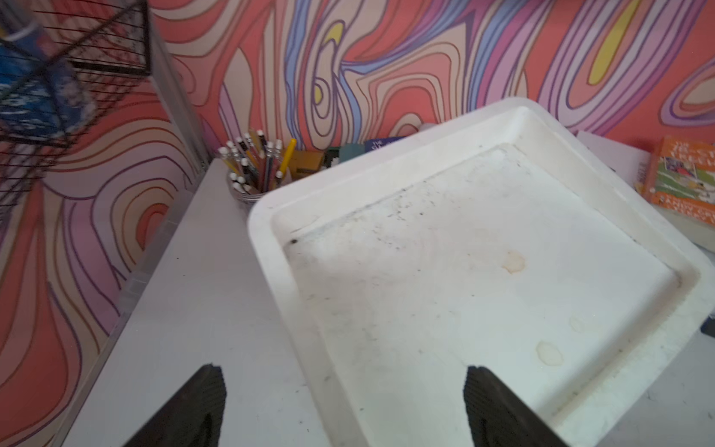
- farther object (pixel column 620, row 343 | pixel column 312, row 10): Pixel column 312, row 10
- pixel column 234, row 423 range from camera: 351mm
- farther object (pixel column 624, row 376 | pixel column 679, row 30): Pixel column 679, row 30
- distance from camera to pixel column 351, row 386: 162mm
